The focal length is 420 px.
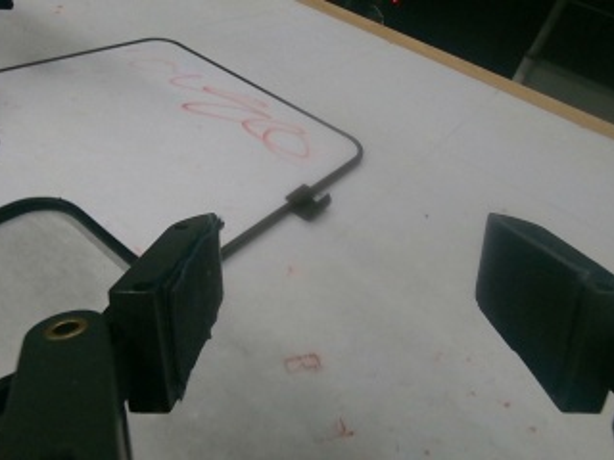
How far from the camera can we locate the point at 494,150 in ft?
1.00

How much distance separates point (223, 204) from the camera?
211 millimetres

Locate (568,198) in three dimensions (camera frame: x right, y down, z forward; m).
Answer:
(0.176, -0.021, 0.273)

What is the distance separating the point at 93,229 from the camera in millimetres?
186

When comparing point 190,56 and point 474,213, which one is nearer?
point 474,213

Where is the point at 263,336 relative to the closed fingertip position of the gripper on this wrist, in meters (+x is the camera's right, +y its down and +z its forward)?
(-0.029, 0.035, 0.053)

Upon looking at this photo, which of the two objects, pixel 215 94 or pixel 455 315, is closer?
pixel 455 315

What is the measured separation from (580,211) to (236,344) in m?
0.24

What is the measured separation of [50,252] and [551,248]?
7.22 inches

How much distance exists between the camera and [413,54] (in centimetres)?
41.6

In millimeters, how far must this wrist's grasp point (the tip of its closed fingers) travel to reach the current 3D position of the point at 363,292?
81

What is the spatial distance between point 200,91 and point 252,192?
0.362ft

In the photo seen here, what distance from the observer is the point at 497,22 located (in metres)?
1.48

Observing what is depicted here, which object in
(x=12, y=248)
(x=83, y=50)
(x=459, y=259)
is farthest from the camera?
(x=83, y=50)

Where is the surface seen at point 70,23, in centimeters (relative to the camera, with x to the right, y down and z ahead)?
(-18.9, -16.5, 33.6)

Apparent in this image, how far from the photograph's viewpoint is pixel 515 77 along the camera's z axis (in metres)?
1.52

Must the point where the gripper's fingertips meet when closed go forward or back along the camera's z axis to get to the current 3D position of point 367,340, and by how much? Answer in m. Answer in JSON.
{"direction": "forward", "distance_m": 0.059}

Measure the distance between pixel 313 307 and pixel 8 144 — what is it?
0.18 m

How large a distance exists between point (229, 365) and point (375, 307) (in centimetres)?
6.7

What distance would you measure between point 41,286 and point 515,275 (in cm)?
16.8

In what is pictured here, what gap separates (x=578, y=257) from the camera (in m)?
0.07

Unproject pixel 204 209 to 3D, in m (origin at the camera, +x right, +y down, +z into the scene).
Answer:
(-0.050, -0.010, 0.206)

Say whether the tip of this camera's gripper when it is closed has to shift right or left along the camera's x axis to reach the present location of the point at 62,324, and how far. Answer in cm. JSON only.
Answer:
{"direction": "left", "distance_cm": 5.1}

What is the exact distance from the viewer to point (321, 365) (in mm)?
160

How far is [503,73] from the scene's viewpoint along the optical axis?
60.80 inches

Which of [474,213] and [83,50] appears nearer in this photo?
[474,213]

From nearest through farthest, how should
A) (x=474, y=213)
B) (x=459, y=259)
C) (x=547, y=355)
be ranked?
(x=547, y=355) → (x=459, y=259) → (x=474, y=213)
